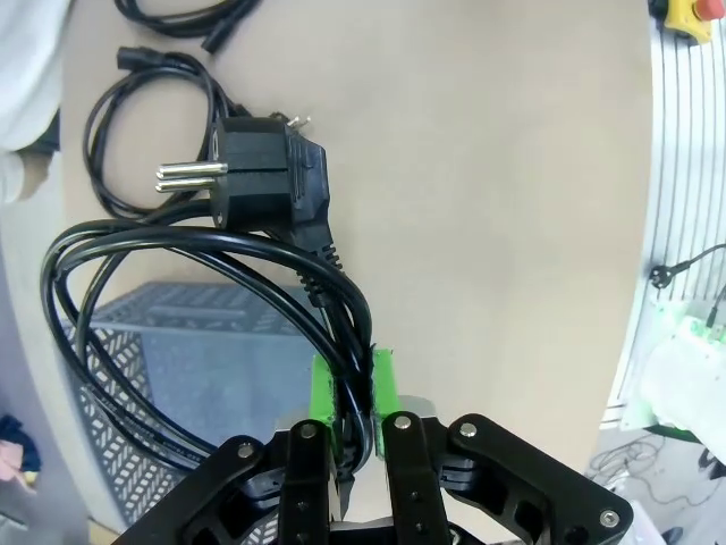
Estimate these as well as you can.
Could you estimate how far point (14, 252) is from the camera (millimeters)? 1289 mm
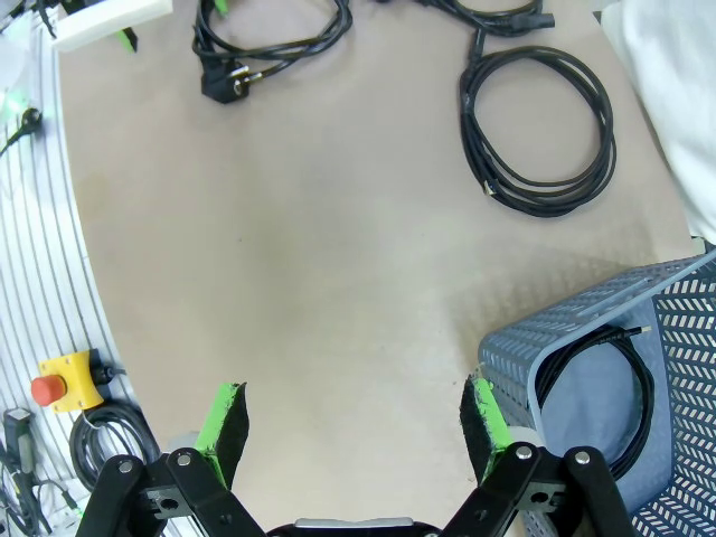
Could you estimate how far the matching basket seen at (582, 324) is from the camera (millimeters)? 218 mm
